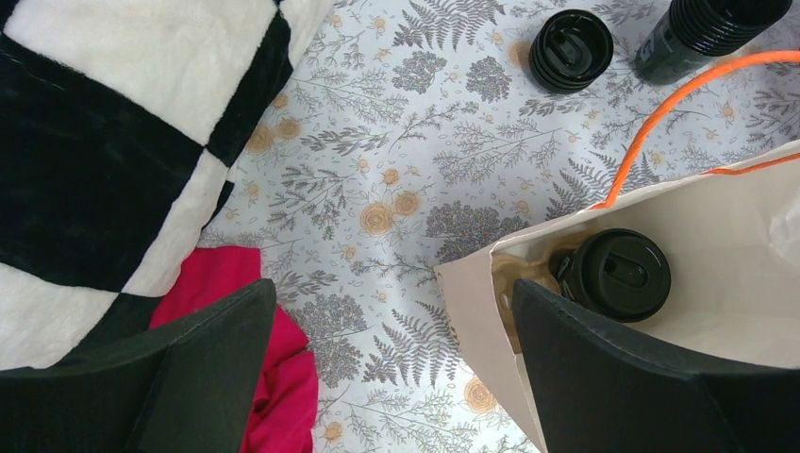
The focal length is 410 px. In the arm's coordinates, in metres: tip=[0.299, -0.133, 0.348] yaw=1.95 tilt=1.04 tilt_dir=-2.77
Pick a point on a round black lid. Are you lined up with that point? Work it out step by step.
Round black lid: at (625, 277)
Where the gripper would land if lowered straight down: (393, 294)
Gap right in the image: about 0.209 m
Gap up in the image: about 0.015 m
Image right, in the arm's axes = (cos(yaw), sin(yaw)) = (cos(1.95), sin(1.95)) = (-0.370, 0.929)
Image up, in the arm's axes = (-sin(yaw), cos(yaw)) = (-0.929, -0.370)
Move = gap right * image right + gap up * image up = 0.209 * (-0.370, 0.929) + 0.015 * (-0.929, -0.370) = (-0.091, 0.189) m
Goal = tip + move = (0.299, -0.133) + (-0.091, 0.189) = (0.208, 0.056) m
Distance to move = sqrt((-0.091)^2 + 0.189^2) = 0.210 m
Lined up (within 0.02 m)? 0.210 >= 0.02, so no
